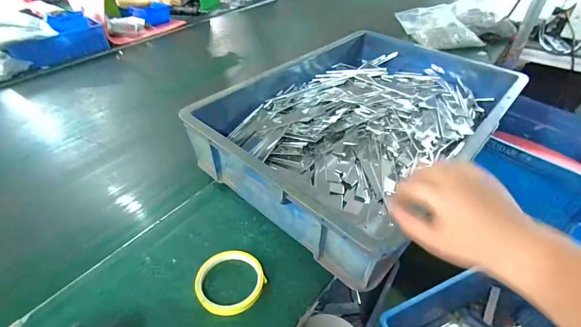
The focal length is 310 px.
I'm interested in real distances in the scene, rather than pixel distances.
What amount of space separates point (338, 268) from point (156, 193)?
1.246 ft

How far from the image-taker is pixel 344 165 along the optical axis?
602mm

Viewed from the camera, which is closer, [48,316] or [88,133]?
[48,316]

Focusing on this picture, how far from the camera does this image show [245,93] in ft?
2.078

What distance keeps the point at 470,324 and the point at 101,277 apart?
1178 millimetres

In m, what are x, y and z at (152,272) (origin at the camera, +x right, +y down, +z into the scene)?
(-0.203, 0.160, 0.454)

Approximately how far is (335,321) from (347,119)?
394mm

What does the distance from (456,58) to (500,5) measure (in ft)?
2.447

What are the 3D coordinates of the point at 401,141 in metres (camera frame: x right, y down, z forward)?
(0.226, -0.044, 0.629)

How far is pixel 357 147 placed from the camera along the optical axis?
63.4cm

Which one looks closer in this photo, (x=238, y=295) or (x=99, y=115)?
(x=238, y=295)

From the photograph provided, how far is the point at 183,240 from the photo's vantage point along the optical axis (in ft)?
1.651

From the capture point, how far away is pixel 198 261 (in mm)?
474

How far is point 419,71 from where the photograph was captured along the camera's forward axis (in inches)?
32.25

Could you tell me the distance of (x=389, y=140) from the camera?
63.5 centimetres

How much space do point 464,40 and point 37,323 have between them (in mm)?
1332

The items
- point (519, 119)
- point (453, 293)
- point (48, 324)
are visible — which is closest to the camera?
point (48, 324)

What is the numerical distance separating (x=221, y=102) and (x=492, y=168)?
96.8cm

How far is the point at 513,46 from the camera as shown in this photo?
1173 mm

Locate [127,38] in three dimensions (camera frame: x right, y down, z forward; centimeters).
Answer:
(-62.3, -47.6, 117.6)

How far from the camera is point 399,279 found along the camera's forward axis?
112.5cm

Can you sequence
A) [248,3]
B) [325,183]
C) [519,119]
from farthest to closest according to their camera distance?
[248,3], [519,119], [325,183]

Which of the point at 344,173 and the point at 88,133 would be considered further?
the point at 88,133
